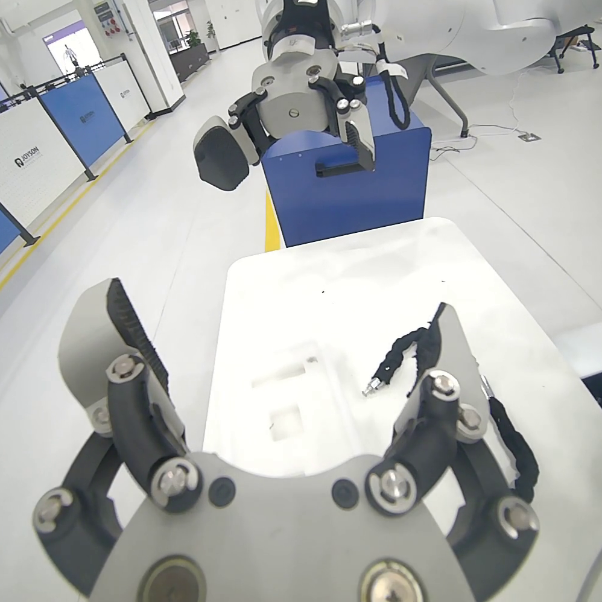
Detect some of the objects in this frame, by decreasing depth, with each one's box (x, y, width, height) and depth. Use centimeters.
1. white partition panel: [94, 60, 56, 71]; 448.2 cm
2. blue partition panel: [42, 75, 82, 91]; 367.7 cm
3. black cable with connector: [372, 24, 39, 106]; 23.8 cm

